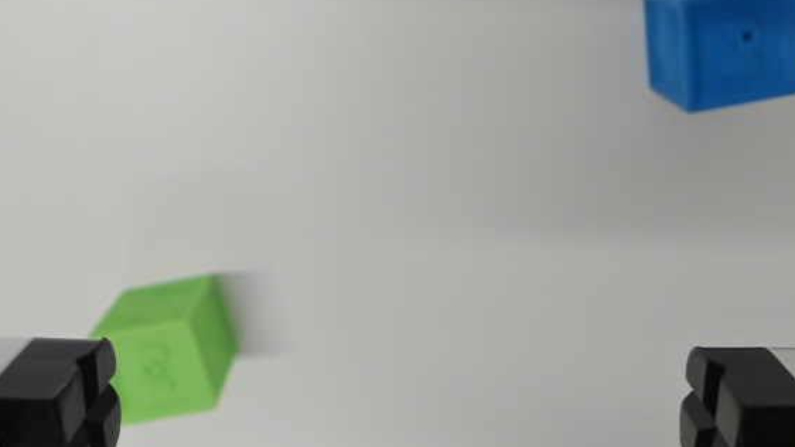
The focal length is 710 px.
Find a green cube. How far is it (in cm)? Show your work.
Location: (170, 334)
Edges: (153, 286), (177, 413)
Size in the image = sqrt((177 - 153)^2 + (413 - 286)^2) = 129 px
Physical size ≈ 7.3 cm
Distance = focal length * physical size / size in the image = 710 * 7.3 / 129 = 40.2 cm
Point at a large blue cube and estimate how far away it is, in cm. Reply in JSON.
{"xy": [726, 30], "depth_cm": 32.6}
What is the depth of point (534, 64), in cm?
38.2
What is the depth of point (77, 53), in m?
0.378
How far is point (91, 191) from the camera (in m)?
0.402
